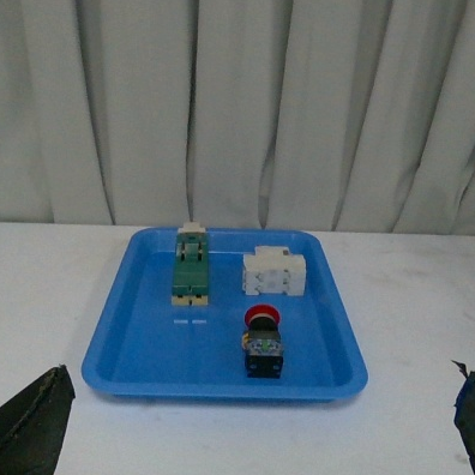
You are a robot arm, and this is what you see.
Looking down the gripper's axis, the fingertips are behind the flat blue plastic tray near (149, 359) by 30.9 cm.
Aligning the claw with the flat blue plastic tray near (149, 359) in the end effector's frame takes 7.7 cm left and 25.9 cm down.
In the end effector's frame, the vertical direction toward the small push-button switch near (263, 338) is down.
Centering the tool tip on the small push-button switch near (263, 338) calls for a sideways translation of 3.9 cm right.
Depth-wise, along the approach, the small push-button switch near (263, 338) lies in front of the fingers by 30.1 cm.
